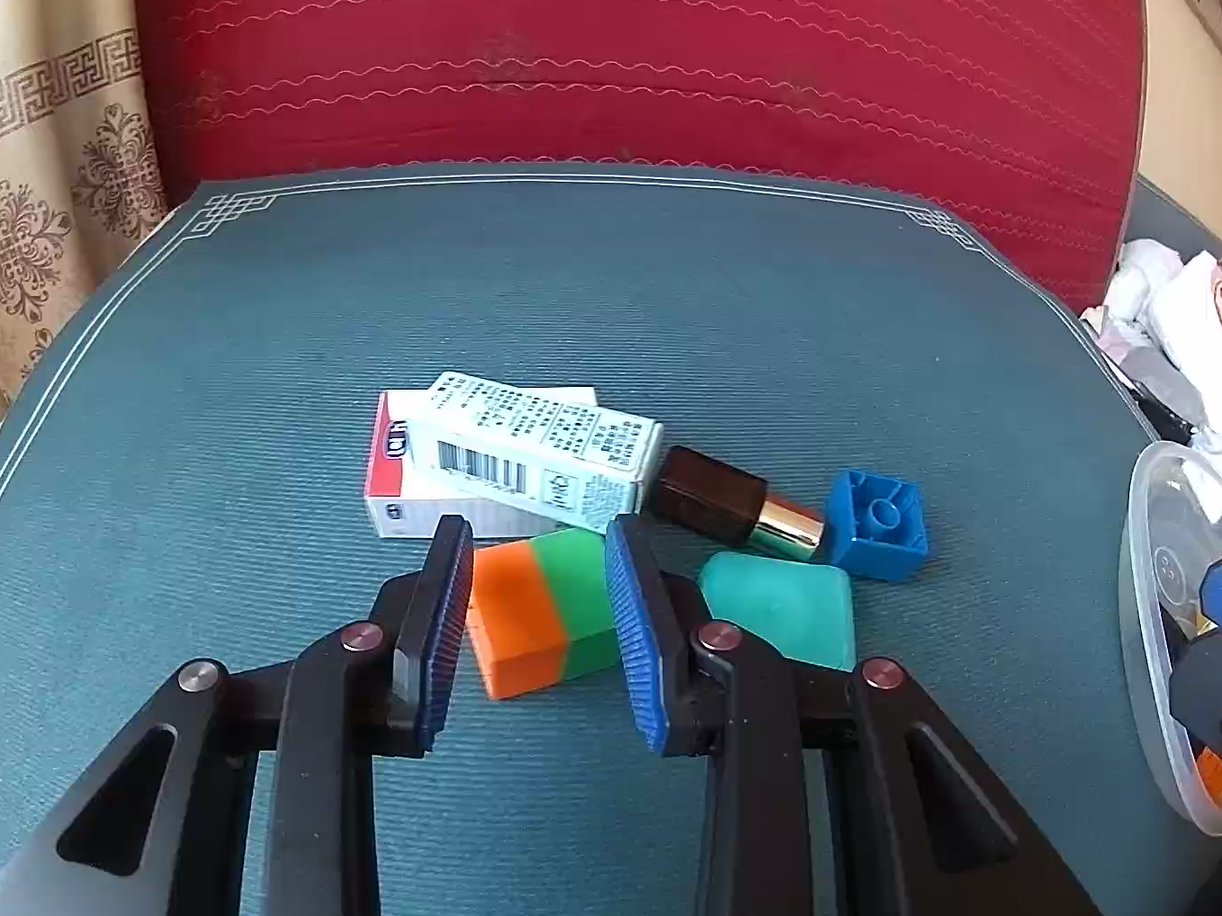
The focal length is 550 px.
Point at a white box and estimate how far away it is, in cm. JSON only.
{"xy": [575, 464], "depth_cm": 13.4}
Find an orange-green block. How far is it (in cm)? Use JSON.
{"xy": [540, 619], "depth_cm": 12.2}
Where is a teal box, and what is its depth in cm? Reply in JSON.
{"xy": [795, 606], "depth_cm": 13.6}
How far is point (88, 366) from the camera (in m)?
0.233
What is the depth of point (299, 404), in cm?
21.7
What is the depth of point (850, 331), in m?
0.268
